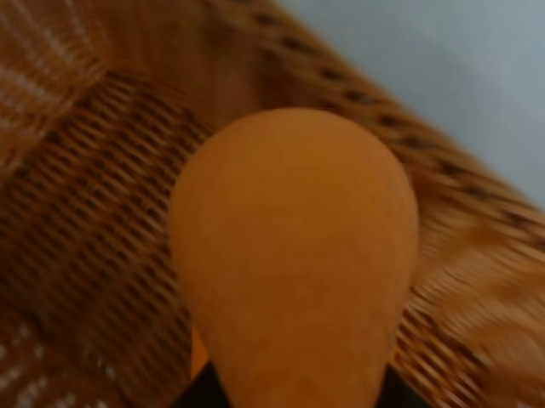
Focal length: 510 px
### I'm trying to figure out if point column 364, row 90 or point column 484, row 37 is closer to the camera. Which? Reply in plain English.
For point column 364, row 90 versus point column 484, row 37, closer to the camera is point column 364, row 90.

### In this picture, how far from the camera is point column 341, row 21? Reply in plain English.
The distance between the lens and point column 341, row 21 is 243 mm.

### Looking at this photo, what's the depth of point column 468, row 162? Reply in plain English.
In camera coordinates, point column 468, row 162 has a depth of 153 mm.

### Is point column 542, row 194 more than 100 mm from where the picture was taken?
yes

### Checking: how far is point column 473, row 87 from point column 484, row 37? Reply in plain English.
A straight line from point column 473, row 87 to point column 484, row 37 would be 23 mm long.

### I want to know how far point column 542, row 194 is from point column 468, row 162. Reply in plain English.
The direct distance between point column 542, row 194 and point column 468, row 162 works out to 108 mm.

